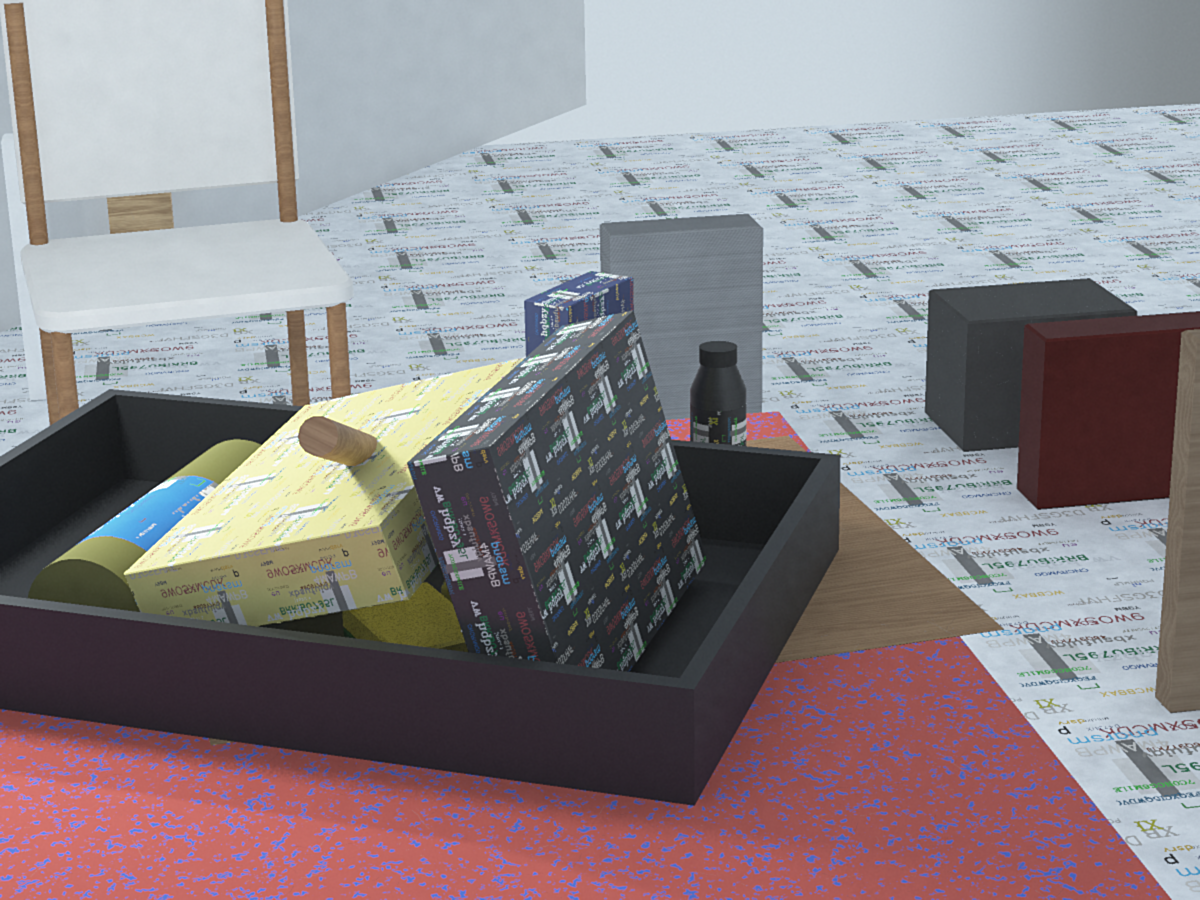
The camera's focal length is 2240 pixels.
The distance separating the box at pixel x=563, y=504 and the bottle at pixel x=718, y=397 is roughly 1.3 feet.
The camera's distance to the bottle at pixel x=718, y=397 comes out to 5.7 feet.
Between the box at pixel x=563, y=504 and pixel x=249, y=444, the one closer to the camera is the box at pixel x=563, y=504.
